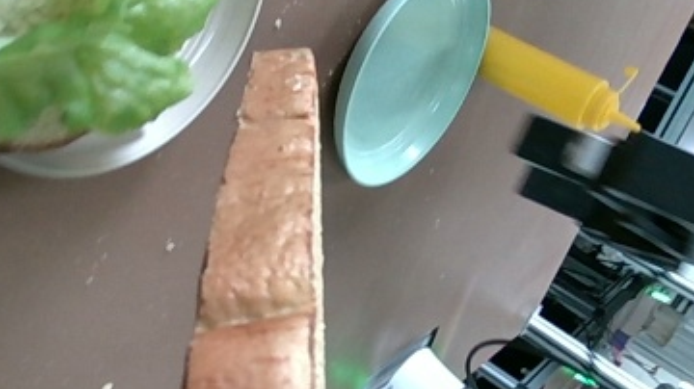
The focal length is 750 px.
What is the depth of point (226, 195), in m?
0.127
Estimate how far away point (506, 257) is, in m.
1.310
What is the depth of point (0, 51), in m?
0.302
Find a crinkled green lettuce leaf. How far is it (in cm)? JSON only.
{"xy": [105, 68], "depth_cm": 34.6}
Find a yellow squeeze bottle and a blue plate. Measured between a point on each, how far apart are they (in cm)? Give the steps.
Yellow squeeze bottle: at (536, 77), depth ≈ 70.2 cm
Blue plate: at (413, 68), depth ≈ 66.8 cm
Gap across the image ≈ 12.0 cm
Depth gap = 70.2 - 66.8 = 3.4 cm
Straight-line distance = √(gap across the image² + depth gap²) = √(12.0² + 3.4²) = 12.5 cm
